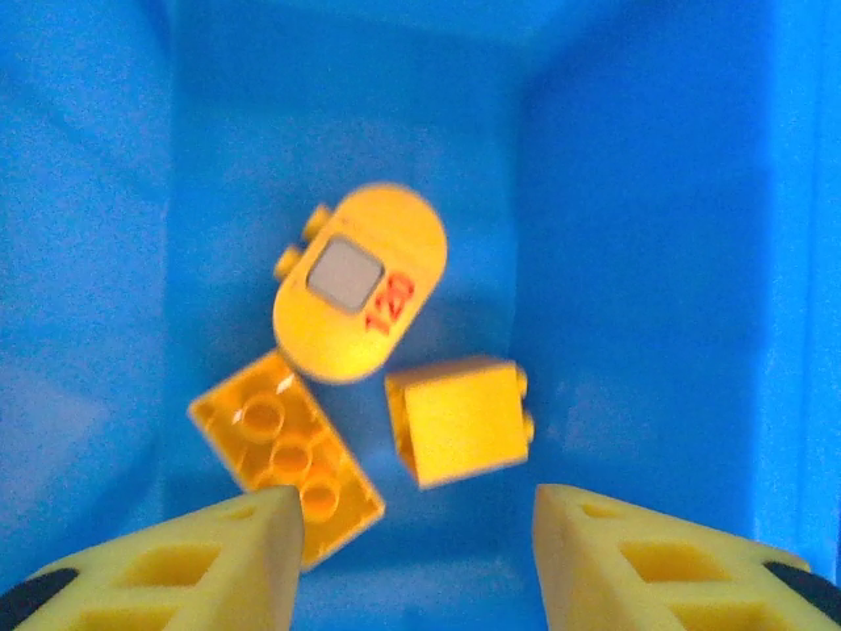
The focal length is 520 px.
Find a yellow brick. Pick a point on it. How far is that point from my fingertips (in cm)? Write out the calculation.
Where the fingertips would meet: pixel (417, 512), depth ≈ 9.3 cm
Yellow brick: pixel (460, 421), depth ≈ 16.5 cm
Ahead = object depth − fingertip depth = 16.5 − 9.3 = 7.2 cm
Right of the fingertips ≈ 1.4 cm
Down from the fingertips ≈ -0.2 cm
Distance = √(ahead² + right² + down²) = √(7.2² + 1.4² + (-0.2)²) = 7.3 cm
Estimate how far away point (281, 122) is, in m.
0.18
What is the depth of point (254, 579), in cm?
6.7
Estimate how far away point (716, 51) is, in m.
0.11
